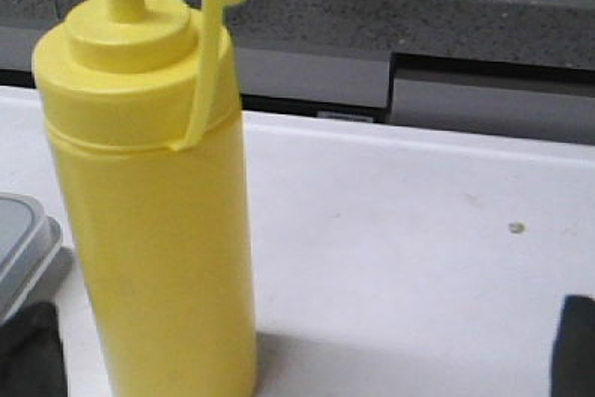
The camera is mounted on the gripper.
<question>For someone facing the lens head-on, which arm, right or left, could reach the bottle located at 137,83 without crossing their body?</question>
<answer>right</answer>
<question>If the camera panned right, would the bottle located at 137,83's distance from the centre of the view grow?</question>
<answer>yes</answer>
